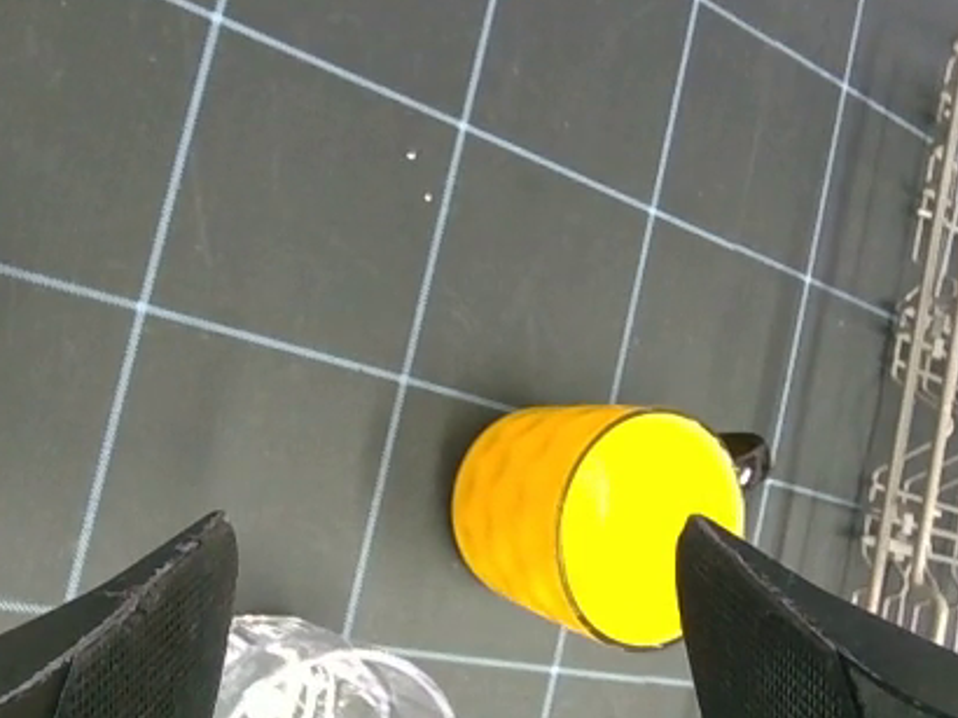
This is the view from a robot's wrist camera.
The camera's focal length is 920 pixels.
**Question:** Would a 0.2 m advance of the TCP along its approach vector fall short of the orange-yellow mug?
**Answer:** No

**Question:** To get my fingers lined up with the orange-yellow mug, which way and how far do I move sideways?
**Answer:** Right by 0.034 m

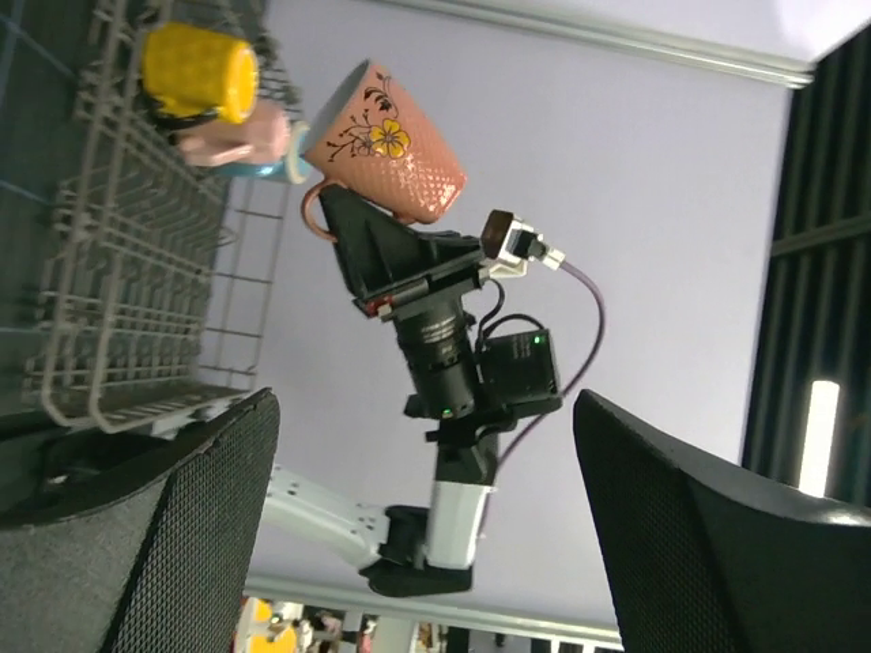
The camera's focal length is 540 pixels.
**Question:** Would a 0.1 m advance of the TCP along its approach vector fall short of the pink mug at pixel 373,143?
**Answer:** Yes

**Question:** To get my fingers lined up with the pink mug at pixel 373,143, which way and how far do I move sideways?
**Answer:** Left by 0.034 m

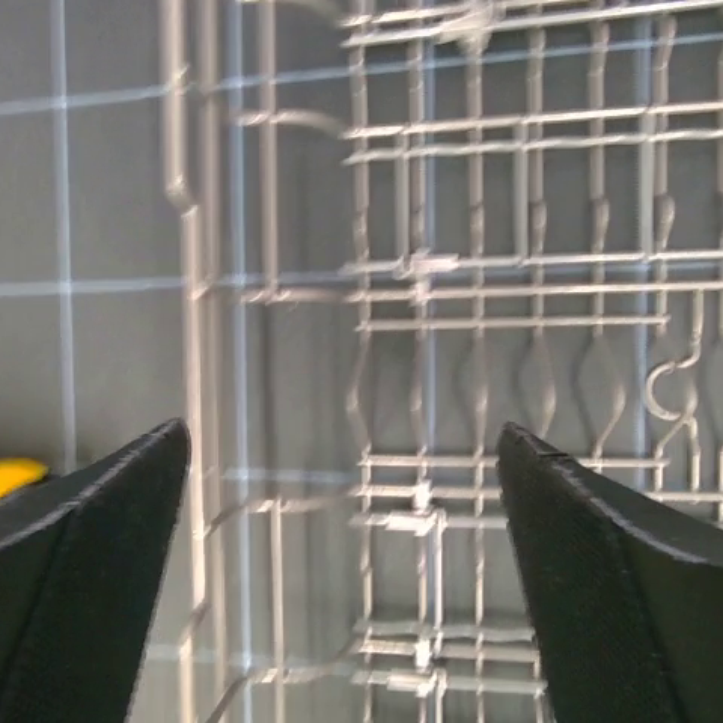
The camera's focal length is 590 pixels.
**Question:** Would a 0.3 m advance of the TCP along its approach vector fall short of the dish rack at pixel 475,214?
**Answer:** No

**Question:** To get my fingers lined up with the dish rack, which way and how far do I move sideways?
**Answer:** Right by 0.063 m

